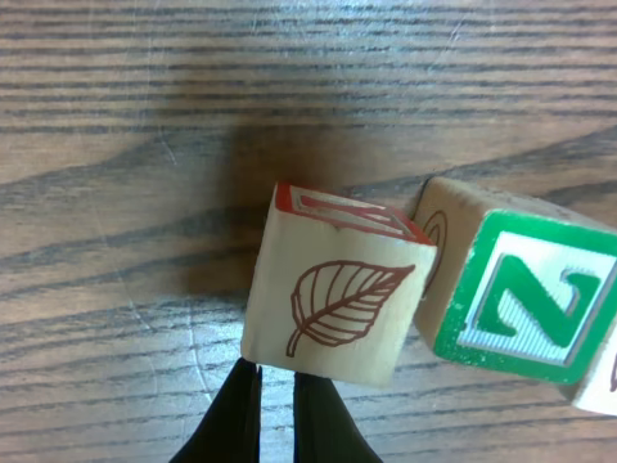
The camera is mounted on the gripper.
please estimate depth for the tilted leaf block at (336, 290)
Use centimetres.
7.3 centimetres
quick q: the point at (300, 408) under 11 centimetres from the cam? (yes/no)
yes
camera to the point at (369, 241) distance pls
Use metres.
0.071 metres
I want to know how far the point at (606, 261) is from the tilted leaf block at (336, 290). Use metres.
0.048 metres
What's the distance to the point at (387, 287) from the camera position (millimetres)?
73 millimetres
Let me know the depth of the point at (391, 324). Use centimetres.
7.5 centimetres
